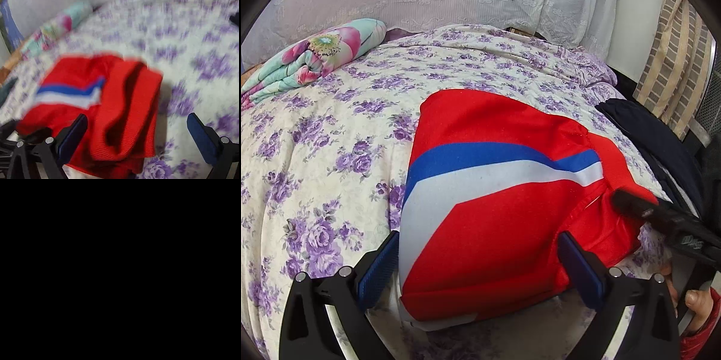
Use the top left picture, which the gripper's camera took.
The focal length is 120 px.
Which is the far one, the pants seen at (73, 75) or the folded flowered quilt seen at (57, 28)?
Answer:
folded flowered quilt
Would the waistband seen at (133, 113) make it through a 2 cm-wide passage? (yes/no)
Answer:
no
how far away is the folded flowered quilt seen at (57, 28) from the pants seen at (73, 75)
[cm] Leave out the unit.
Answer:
45.9
